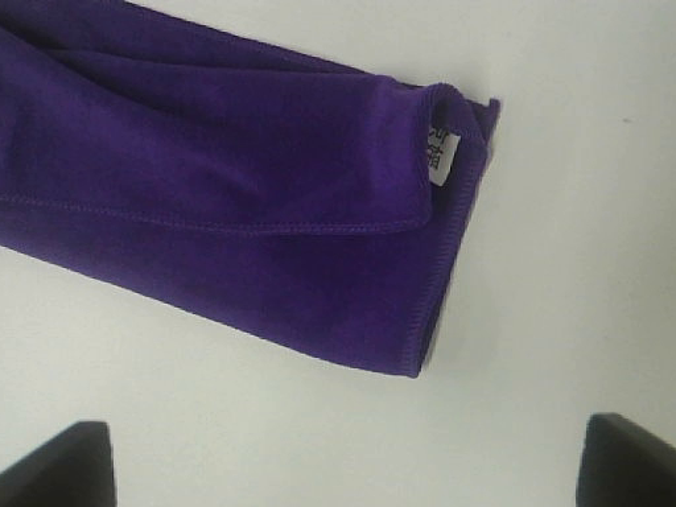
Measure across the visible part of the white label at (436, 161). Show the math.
Actual size ≈ 2.2 cm
Opposite edges: (430, 181), (446, 131)
Size in pixels = √((446 - 430)² + (181 - 131)²) = 52 px
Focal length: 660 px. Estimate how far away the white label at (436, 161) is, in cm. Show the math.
Distance from the camera = focal length · actual size / size in pixels = 660 · 2.2 / 52 = 27.9 cm
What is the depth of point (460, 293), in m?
0.29
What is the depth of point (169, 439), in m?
0.31
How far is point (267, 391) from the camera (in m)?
0.30
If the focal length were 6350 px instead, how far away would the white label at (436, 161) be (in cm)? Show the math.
Distance from the camera = focal length · actual size / size in pixels = 6350 · 2.2 / 52 = 268.7 cm
